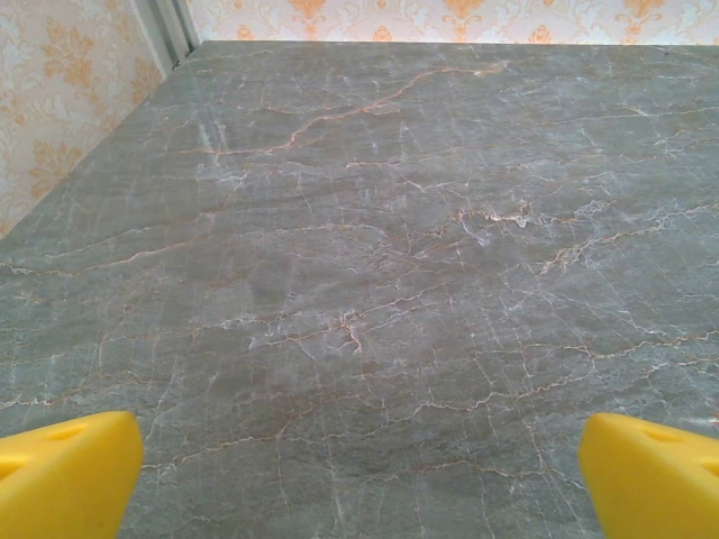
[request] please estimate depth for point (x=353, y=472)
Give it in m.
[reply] Around 0.160 m.
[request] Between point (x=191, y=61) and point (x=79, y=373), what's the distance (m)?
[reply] Roughly 0.316 m.
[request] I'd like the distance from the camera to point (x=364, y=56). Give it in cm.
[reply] The depth is 37.7 cm.
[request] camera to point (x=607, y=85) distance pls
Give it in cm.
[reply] Around 31.2 cm.
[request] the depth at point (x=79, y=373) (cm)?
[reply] About 19.8 cm.
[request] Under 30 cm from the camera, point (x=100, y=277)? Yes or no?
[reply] yes
